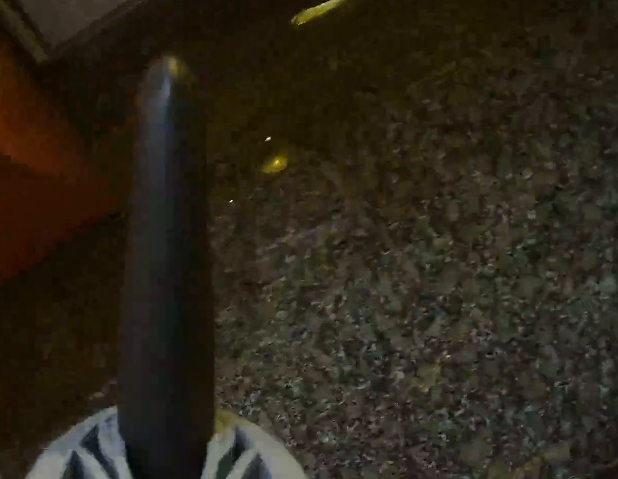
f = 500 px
measured depth of the spot at (49, 19) = 414 millimeters.
extra camera distance the spot at (491, 113) compared to the spot at (134, 443) = 423 millimeters.
the spot at (134, 443) to the spot at (49, 19) straight line = 453 millimeters.
nearest pick (the spot at (26, 169), the spot at (396, 452)) = The spot at (26, 169).
